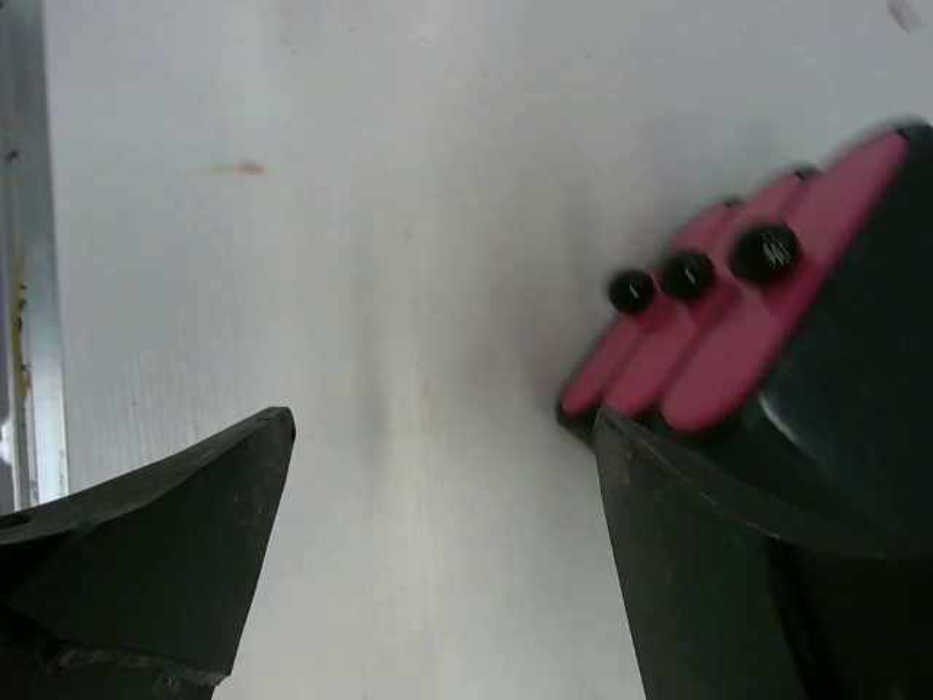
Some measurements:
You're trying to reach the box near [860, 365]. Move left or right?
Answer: right
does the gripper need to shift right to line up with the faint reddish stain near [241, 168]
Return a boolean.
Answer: False
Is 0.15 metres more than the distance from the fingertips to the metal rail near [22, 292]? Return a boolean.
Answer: False
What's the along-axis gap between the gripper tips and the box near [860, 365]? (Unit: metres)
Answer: 0.063
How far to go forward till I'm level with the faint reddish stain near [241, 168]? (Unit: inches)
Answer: 9.0
